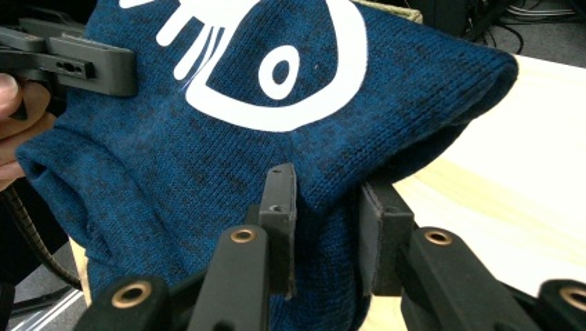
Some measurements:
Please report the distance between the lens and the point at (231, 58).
0.126 metres.
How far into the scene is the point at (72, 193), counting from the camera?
0.172 metres.
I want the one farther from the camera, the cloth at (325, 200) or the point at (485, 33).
The point at (485, 33).
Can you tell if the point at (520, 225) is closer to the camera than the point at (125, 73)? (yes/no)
No.
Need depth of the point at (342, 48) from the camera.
0.096 metres.
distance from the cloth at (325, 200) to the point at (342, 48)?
0.049 metres.
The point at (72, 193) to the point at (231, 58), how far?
0.127 metres.
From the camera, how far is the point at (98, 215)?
0.154 metres.
